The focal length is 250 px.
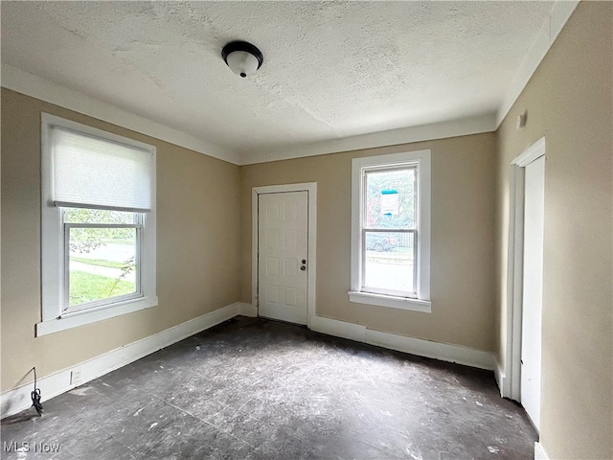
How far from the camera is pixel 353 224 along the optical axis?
10.6ft

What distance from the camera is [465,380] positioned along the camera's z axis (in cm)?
235

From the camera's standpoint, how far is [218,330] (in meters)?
3.51

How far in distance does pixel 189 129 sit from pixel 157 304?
2.08 meters

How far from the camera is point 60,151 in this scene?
2146 mm

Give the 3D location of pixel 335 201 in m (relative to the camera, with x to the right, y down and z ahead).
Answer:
(0.39, -0.37, 3.37)

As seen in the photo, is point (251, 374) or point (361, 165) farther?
point (361, 165)

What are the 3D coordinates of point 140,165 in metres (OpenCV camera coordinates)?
(-1.79, -0.70, 2.74)

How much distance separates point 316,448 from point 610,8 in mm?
2506

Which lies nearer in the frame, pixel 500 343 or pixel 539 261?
pixel 539 261

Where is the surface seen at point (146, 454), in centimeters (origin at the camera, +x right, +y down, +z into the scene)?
(-98, 138, 156)

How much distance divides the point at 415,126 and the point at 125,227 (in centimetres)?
332

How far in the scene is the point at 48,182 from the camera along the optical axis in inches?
81.4

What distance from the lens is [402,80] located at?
77.2 inches

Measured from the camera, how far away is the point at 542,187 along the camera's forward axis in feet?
5.64

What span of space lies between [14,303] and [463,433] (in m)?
3.37

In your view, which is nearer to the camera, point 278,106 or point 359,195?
point 278,106

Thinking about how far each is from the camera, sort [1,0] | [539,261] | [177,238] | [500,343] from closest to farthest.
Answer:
[1,0]
[539,261]
[500,343]
[177,238]

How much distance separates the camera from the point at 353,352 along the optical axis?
115 inches

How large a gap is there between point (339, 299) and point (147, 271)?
2310 millimetres

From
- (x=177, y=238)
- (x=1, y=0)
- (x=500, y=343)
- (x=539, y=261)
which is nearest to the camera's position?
(x=1, y=0)

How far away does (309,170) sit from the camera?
3.54m

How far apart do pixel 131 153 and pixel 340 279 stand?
278cm
